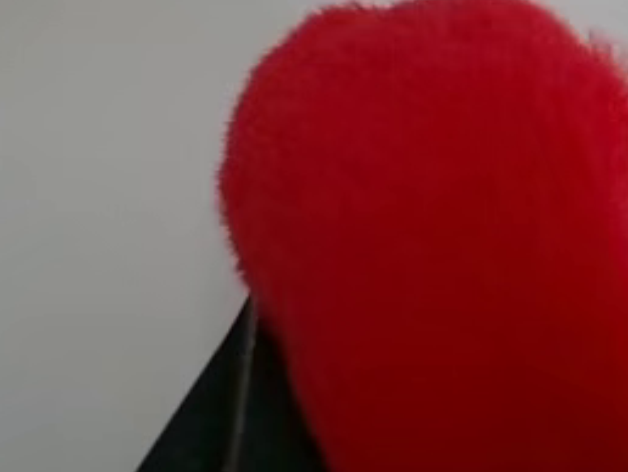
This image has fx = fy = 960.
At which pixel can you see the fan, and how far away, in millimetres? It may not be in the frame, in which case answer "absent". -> absent
Where in the image can you see the red toy? It may not be in the frame, in which case answer "absent". -> (449, 237)
